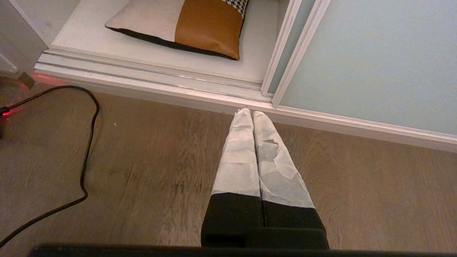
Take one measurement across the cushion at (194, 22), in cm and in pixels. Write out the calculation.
Physical span ~ 39.3 cm
Edge pixels: (120, 11), (240, 29)
Apparent span = sqrt((240 - 120)**2 + (29 - 11)**2) = 121 px
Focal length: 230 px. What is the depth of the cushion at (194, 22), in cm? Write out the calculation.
Depth = focal length * physical span / apparent span = 230 * 39.3 / 121 = 74.7 cm
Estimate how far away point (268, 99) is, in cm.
76.4
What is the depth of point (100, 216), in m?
0.64
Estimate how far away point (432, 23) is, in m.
0.45
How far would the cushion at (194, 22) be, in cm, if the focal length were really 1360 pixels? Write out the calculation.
Depth = focal length * physical span / apparent span = 1360 * 39.3 / 121 = 441.7 cm
